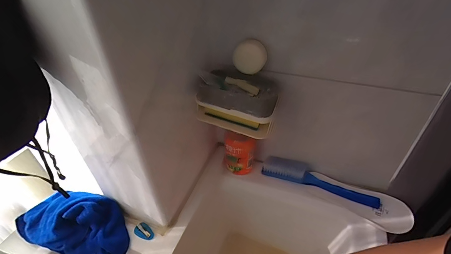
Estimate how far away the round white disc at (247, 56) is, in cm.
39.0
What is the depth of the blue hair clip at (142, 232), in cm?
42.3
